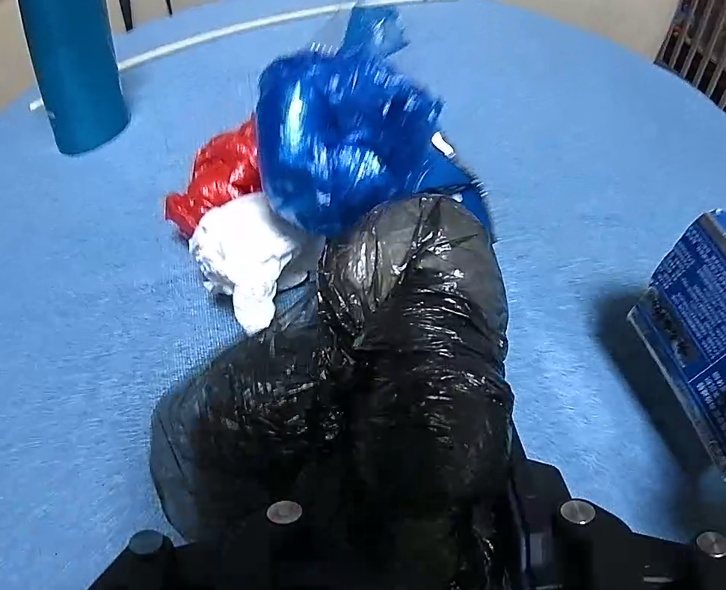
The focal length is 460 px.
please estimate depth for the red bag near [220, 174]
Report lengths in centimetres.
20 centimetres

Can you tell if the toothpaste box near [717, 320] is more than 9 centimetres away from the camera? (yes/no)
yes

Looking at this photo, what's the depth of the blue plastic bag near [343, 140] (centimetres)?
14 centimetres

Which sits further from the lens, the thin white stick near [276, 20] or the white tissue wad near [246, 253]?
the thin white stick

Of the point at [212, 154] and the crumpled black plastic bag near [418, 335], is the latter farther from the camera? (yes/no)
no

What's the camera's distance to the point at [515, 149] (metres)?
0.29 metres

